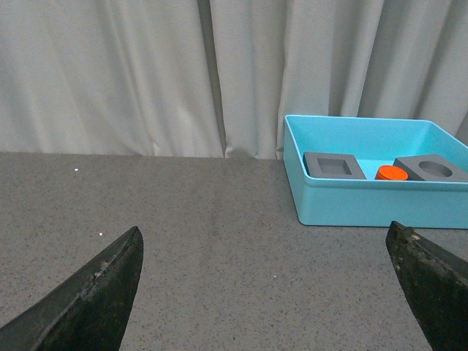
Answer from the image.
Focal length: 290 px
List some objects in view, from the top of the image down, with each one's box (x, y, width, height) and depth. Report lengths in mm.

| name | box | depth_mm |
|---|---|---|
| gray curtain | [0, 0, 468, 159] | 580 |
| blue plastic bin | [284, 116, 184, 113] | 472 |
| gray block with square recess | [303, 152, 63, 27] | 508 |
| gray block with square recess | [393, 154, 75, 28] | 517 |
| orange cylinder | [375, 165, 33, 16] | 495 |

